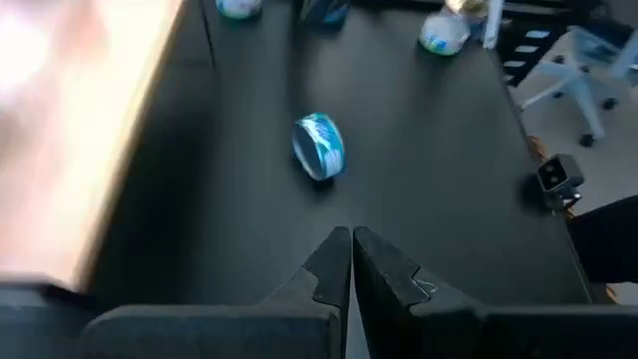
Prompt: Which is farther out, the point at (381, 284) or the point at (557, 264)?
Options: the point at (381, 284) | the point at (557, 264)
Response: the point at (557, 264)

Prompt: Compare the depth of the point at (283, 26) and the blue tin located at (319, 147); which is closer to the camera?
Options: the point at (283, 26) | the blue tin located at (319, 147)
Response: the blue tin located at (319, 147)

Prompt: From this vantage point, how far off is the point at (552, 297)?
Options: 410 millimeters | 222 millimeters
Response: 410 millimeters

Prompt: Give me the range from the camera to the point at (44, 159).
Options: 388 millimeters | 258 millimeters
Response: 258 millimeters

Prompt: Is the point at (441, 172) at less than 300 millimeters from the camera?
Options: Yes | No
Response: No

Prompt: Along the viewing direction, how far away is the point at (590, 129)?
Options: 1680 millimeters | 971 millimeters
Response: 1680 millimeters

